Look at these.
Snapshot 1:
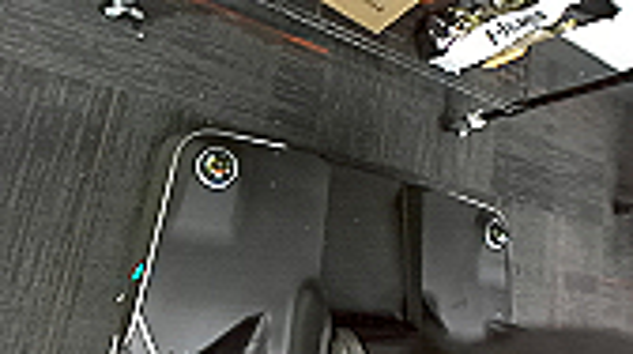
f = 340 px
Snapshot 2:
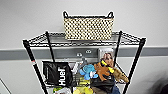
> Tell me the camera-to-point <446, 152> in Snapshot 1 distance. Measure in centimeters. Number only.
102.0
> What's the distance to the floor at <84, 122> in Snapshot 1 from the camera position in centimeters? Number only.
64.1
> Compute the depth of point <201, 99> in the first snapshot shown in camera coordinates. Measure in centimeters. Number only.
73.6
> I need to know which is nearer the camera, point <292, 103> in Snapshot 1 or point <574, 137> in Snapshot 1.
point <292, 103> in Snapshot 1
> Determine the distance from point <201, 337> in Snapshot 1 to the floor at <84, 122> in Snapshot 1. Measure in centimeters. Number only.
48.4
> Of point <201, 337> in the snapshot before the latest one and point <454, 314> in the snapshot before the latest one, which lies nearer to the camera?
point <201, 337> in the snapshot before the latest one
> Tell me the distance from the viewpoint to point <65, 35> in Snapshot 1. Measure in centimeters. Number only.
64.5
